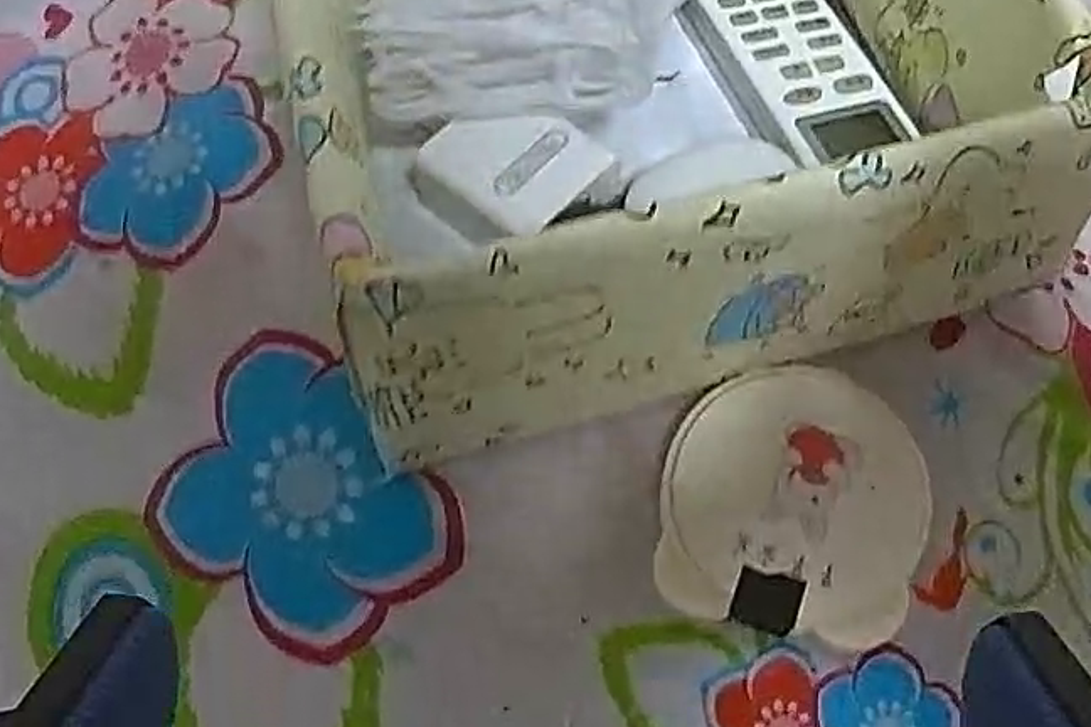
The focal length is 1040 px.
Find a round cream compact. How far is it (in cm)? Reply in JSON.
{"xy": [798, 492], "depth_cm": 26.6}
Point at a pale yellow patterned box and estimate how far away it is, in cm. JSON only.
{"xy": [721, 308], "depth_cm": 23.7}
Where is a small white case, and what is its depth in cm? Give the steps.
Location: (510, 170)
Edges: (421, 196), (609, 149)
Span in pixels = √((609 − 421)² + (196 − 149)²) = 194 px
Physical span ≈ 5.4 cm
Distance from the camera = focal length × physical span ÷ span in pixels = 1040 × 5.4 ÷ 194 = 28.9 cm
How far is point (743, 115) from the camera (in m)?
0.320
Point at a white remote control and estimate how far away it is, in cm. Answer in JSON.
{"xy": [790, 54], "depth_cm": 31.5}
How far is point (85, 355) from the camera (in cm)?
29.0
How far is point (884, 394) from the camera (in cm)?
29.1
